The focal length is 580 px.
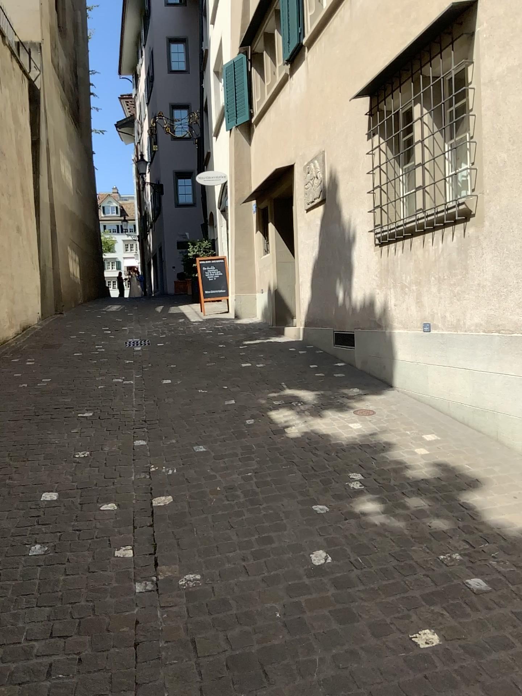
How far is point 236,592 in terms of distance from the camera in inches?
97.2

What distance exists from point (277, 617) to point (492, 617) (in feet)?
2.73

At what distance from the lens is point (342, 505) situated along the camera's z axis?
321 centimetres

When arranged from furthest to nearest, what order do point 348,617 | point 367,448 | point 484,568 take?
point 367,448
point 484,568
point 348,617

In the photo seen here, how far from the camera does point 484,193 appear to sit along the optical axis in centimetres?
405

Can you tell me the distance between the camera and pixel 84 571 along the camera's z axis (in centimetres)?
265

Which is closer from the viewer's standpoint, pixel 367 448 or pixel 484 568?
pixel 484 568

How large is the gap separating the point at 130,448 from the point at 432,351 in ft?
8.39

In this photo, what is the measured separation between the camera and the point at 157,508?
3258mm

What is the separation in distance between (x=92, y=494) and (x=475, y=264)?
10.0 ft

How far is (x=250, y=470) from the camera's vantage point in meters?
3.75

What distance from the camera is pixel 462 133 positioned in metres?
4.45

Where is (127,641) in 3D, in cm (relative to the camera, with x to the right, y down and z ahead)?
(-51, 112, 220)

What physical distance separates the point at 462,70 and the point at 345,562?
3.77 meters

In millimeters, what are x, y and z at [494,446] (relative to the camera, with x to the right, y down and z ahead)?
(1565, 672, 3904)

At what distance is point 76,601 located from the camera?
7.97ft

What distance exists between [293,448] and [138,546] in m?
1.50

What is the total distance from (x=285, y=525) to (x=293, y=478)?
0.58m

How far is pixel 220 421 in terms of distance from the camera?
4.75 m

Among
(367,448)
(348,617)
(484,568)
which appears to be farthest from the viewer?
(367,448)

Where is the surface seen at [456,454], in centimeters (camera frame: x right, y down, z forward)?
(128, 71, 381)

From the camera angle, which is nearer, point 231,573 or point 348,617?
point 348,617
